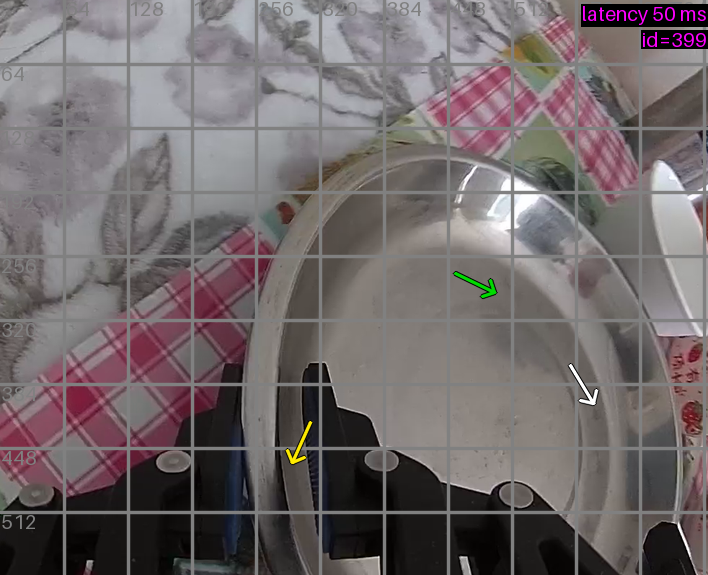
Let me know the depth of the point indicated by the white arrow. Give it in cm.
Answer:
about 20.1 centimetres
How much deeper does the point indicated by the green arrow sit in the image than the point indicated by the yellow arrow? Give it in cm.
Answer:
about 7.4 centimetres
